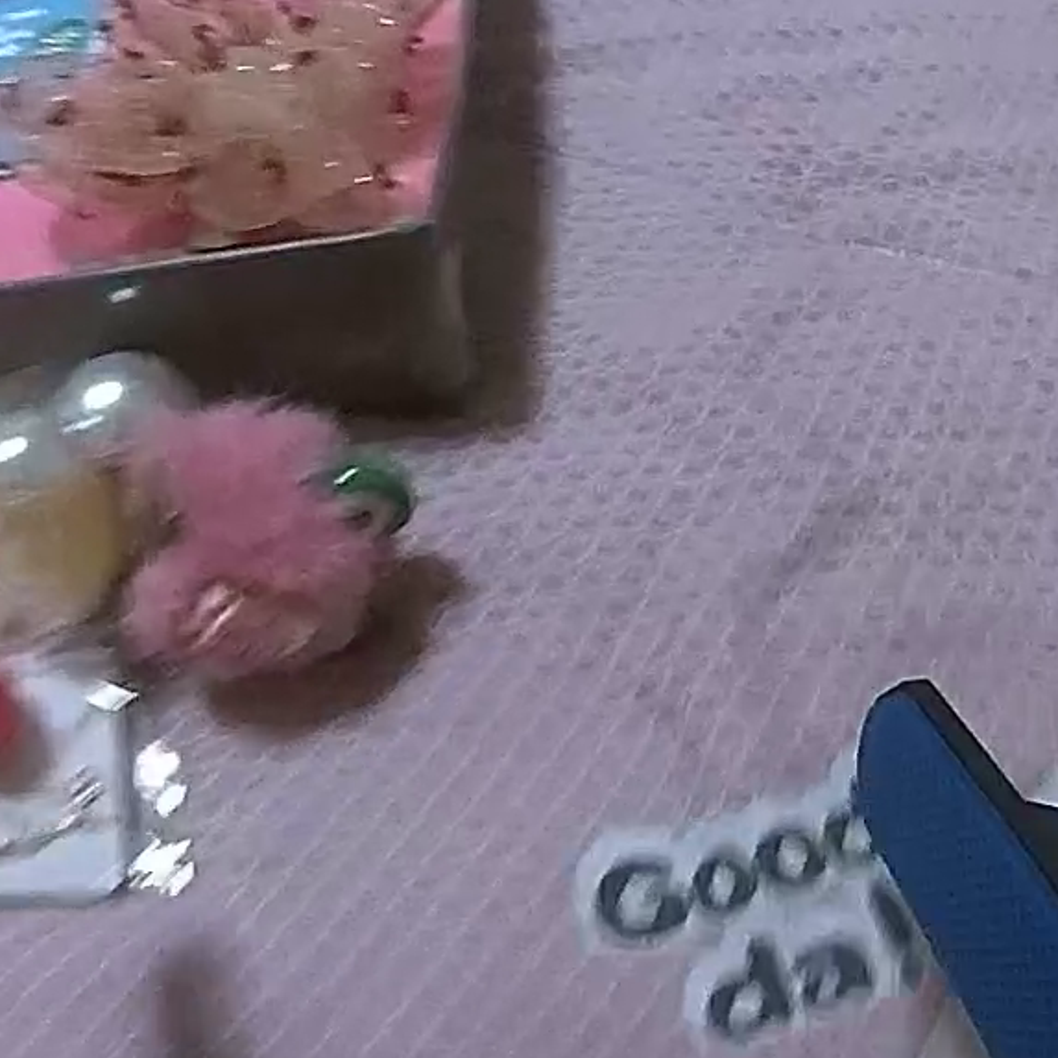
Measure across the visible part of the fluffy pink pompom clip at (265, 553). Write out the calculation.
Physical span: about 3.8 cm
Opposite edges: (260, 673), (273, 404)
Apparent span = sqrt((273 - 260)^2 + (673 - 404)^2) = 269 px
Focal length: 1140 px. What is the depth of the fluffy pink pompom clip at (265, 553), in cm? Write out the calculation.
Distance from the camera = focal length * physical span / apparent span = 1140 * 3.8 / 269 = 16.1 cm
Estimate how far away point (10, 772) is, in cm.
16.1
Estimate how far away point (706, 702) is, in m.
0.151
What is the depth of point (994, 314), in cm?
18.0
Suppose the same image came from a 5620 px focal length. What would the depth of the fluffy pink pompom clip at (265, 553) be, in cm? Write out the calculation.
Distance from the camera = focal length * physical span / apparent span = 5620 * 3.8 / 269 = 79.4 cm
